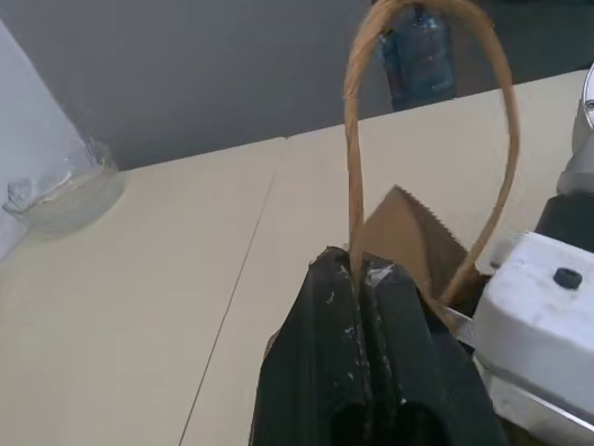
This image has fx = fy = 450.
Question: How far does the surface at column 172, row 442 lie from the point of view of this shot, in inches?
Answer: 12 inches.

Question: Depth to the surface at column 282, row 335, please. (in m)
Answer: 0.07 meters.

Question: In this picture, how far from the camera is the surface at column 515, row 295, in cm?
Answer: 10 centimeters.

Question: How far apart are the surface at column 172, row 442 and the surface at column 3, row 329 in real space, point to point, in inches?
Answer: 12 inches.

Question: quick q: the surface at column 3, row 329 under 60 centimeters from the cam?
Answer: Yes.

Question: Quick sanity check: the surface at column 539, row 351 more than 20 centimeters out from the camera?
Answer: No.

